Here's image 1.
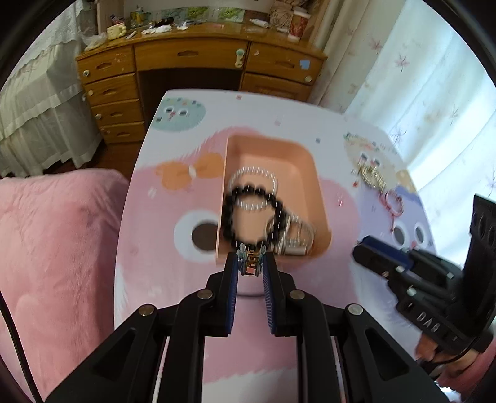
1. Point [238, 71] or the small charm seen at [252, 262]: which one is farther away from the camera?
Point [238, 71]
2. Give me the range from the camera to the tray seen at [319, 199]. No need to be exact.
~9 inches
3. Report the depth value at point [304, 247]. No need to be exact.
~9 inches
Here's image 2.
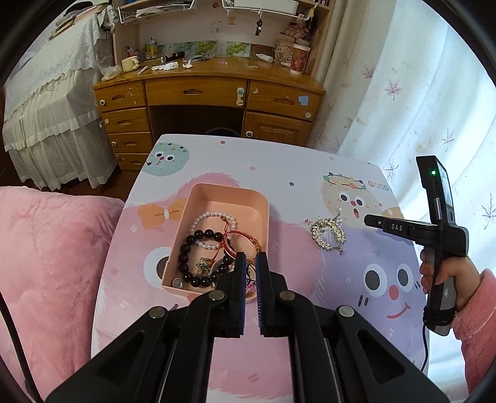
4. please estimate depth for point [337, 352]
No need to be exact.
~2 inches
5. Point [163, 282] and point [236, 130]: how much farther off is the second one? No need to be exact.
~39 inches
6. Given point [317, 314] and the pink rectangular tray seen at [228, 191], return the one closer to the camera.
Point [317, 314]
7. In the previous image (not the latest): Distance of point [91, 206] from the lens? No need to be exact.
~14 inches
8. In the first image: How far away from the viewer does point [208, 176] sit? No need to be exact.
~11 inches
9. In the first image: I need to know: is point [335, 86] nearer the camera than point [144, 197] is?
Nope
